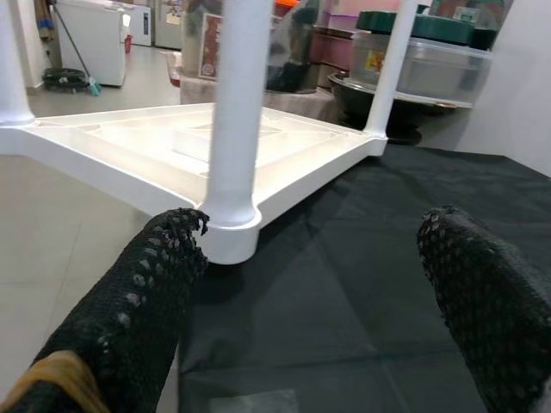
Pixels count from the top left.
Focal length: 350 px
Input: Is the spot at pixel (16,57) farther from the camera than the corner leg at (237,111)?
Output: yes
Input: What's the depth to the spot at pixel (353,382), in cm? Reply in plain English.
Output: The estimated depth of the spot at pixel (353,382) from the camera is 24.2 centimetres.
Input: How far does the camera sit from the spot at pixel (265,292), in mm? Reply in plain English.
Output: The camera sees the spot at pixel (265,292) at a depth of 306 millimetres.
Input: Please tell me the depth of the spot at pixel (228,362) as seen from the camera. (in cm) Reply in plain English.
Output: In camera coordinates, the spot at pixel (228,362) has a depth of 23.9 centimetres.
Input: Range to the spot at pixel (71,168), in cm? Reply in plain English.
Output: Along the camera's viewing axis, the spot at pixel (71,168) is 36.1 centimetres out.
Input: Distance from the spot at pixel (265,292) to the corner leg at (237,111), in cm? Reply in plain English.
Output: The spot at pixel (265,292) lies at a distance from the corner leg at (237,111) of about 15.7 centimetres.
